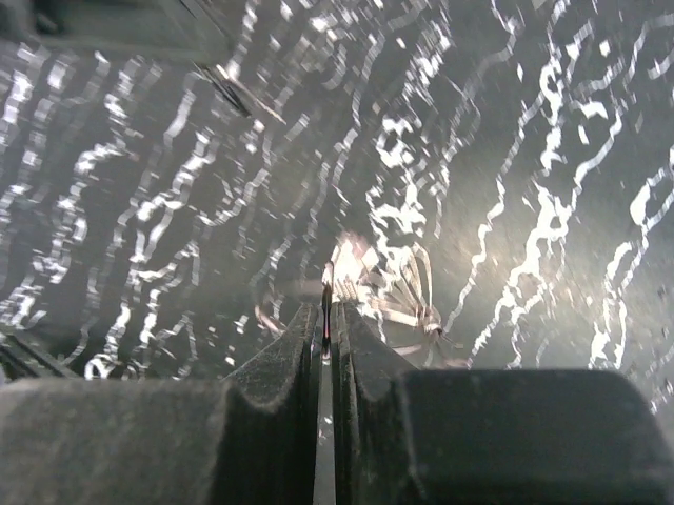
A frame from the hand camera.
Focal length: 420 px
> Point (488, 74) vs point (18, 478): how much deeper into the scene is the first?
300 millimetres.
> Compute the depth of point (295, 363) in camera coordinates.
89 millimetres.
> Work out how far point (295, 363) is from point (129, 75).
477 millimetres.
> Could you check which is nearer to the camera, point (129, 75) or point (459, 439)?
Point (459, 439).
